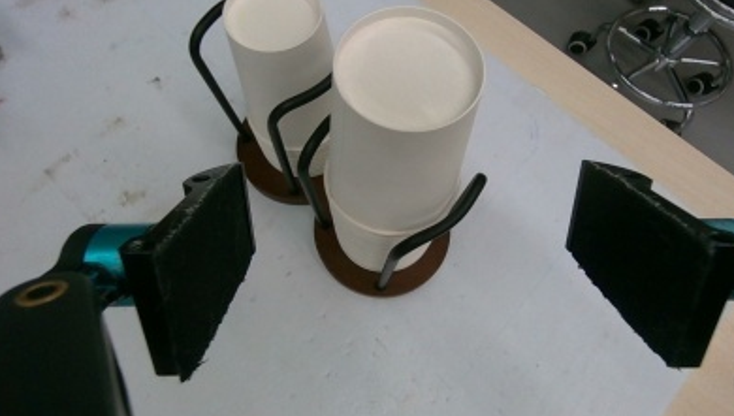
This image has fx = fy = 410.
**Question:** What's the depth of point (510,125) in this frame? Measure in m.
**Answer:** 0.367 m

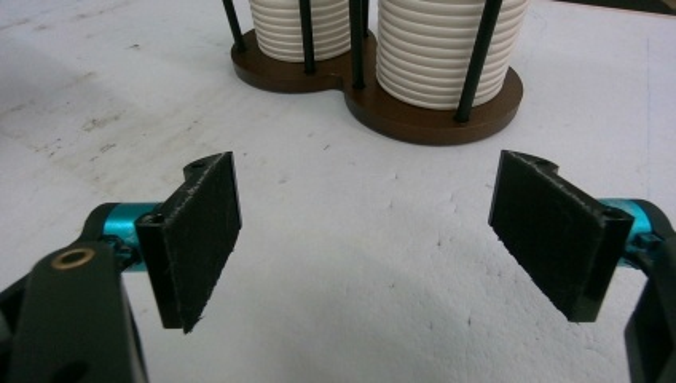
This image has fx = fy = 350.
**Question:** What's the depth of point (641,61) in this frame? Measure in m.
**Answer:** 0.238 m

